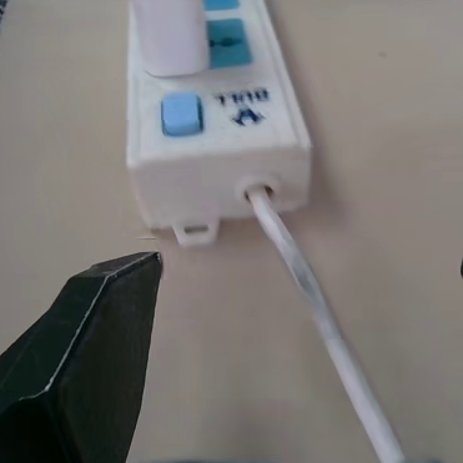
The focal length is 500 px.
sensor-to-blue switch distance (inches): 6
